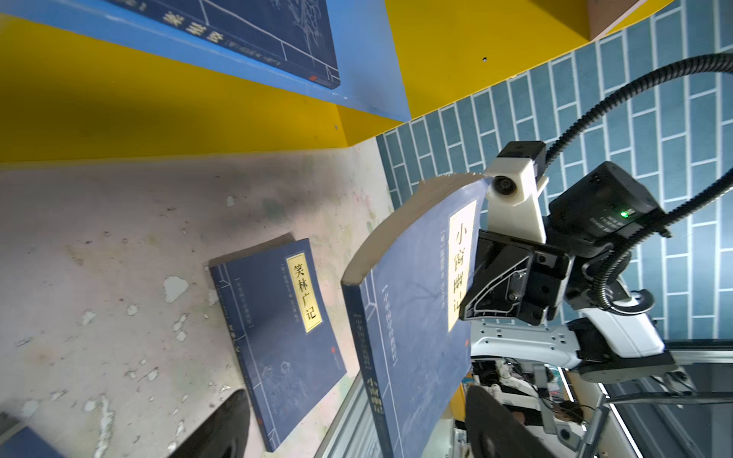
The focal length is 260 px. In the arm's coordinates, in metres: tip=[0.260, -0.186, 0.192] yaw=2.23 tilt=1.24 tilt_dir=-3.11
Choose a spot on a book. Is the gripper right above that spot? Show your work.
Book: pixel (281, 333)
Spot straight below the gripper: (121, 387)
Error right in the image ≈ 0.129 m
Error up in the image ≈ 0.046 m
Image right, in the arm's axes = (cos(yaw), sin(yaw)) = (cos(2.23), sin(2.23)) = (-0.612, 0.790)
Image up, in the arm's axes = (-sin(yaw), cos(yaw)) = (-0.790, -0.612)
Move = error right · image right + error up · image up = 0.129 · (-0.612, 0.790) + 0.046 · (-0.790, -0.612) = (-0.115, 0.074) m
New position = tip + move = (0.260, -0.186) + (-0.115, 0.074) = (0.145, -0.112) m
Length of the move = √((-0.115)² + 0.074²) = 0.137 m
Lined up (within 0.02 m)? 0.137 ≥ 0.02, so no
